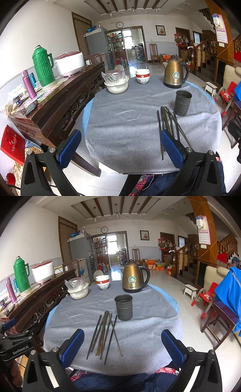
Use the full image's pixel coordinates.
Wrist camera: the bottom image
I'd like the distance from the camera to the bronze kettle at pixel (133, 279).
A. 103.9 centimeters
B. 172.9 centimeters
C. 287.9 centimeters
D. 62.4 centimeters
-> D
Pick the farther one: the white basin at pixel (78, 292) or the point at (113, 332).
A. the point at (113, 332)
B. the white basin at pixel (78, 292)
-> B
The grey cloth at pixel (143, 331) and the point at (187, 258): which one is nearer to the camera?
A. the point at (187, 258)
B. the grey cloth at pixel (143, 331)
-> B
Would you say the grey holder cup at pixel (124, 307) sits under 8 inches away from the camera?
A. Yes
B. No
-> B
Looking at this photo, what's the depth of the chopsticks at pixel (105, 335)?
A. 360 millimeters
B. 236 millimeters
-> A
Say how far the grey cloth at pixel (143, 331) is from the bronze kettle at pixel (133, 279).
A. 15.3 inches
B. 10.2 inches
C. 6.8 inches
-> A
